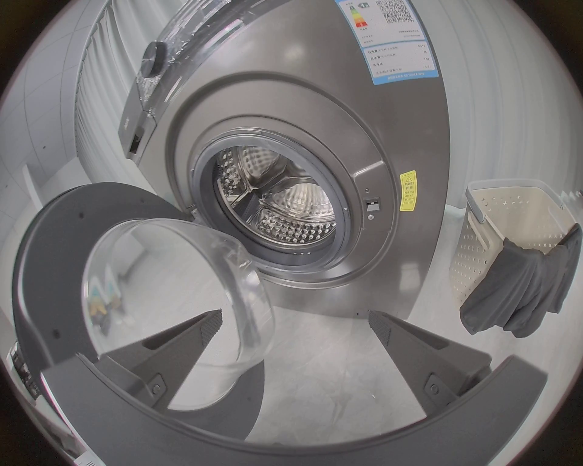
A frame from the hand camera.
extra camera distance the point at column 287, row 309 compared to the point at column 306, row 158 ... 44.9 centimetres
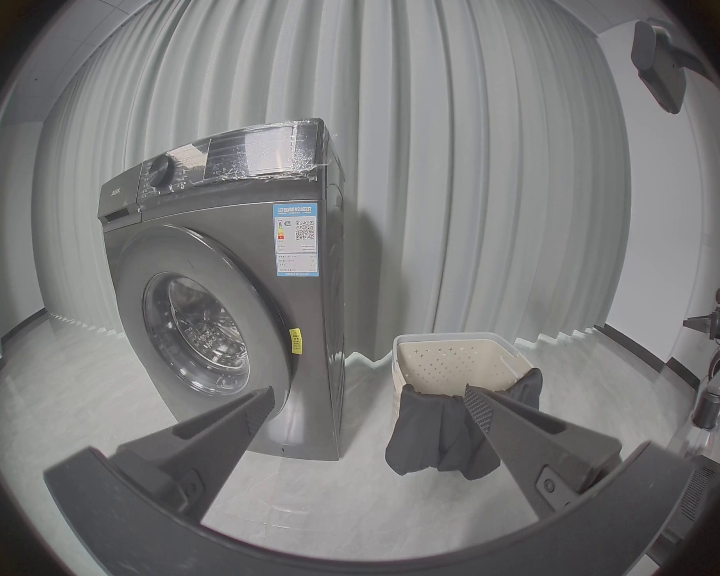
extra camera distance the point at column 379, row 445 compared to the point at column 272, row 343 ... 27.2 centimetres
